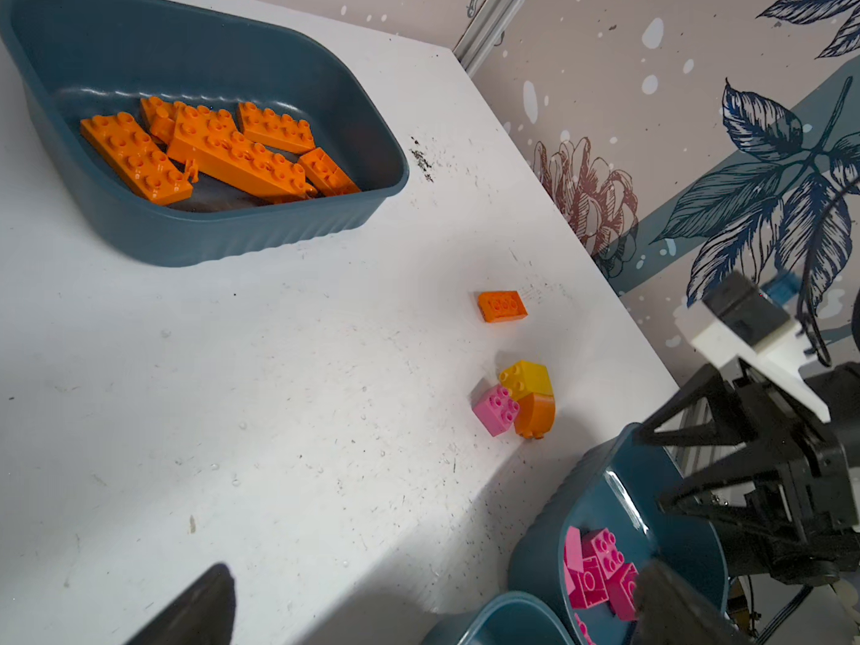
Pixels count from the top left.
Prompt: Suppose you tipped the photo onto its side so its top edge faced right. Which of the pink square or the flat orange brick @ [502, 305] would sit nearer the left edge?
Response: the pink square

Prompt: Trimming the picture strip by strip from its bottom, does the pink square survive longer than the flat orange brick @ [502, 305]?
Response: no

